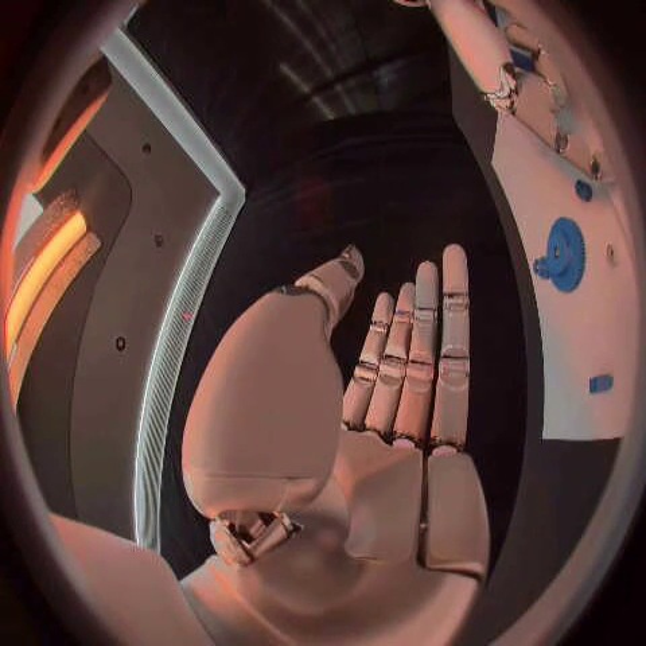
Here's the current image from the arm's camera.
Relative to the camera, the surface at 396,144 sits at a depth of 0.837 metres.
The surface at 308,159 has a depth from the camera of 1.167 metres.
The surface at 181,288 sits 1.057 metres from the camera.
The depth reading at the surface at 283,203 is 1.112 metres.
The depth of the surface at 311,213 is 0.946 metres.
